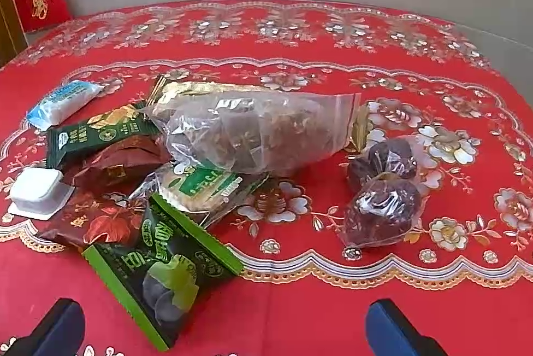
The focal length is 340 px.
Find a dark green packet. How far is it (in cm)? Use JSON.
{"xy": [157, 278], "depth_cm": 14.9}
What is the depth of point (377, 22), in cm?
45.5
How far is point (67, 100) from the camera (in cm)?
30.1
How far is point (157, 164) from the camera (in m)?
0.222
